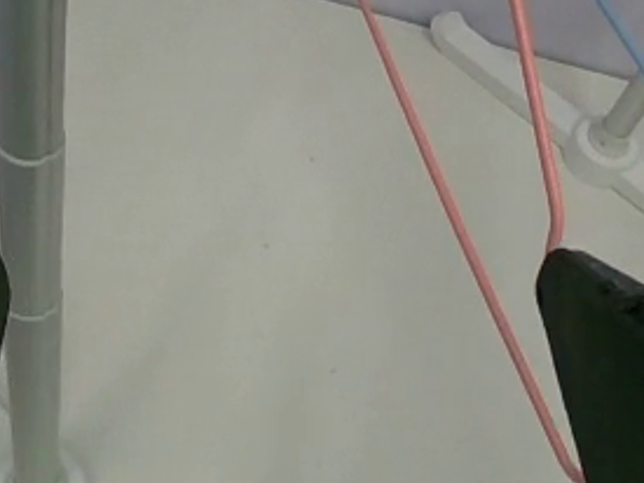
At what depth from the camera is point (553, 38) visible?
83.6 cm

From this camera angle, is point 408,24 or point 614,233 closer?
point 614,233

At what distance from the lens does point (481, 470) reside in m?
0.63

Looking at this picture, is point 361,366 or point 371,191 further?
point 371,191

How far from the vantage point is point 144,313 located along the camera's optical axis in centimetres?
64.2

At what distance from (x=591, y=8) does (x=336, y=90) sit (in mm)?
239

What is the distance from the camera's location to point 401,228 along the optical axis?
0.72 m

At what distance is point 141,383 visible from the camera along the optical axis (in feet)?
2.02

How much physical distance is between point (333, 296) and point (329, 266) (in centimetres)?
2.5

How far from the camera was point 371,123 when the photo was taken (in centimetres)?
77.2

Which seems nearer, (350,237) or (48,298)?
(48,298)

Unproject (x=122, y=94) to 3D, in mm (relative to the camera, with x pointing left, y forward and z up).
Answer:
(164, 739, 121)

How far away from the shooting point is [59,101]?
0.26 metres

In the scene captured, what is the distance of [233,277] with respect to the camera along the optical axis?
67.0 centimetres

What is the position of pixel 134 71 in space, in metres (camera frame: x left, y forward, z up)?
(0.158, 0.755, 0.143)

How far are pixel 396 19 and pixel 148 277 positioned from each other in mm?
358

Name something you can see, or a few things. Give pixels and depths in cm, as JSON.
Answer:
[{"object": "rack", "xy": [29, 195], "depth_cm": 28.6}]

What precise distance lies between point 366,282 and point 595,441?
557 mm
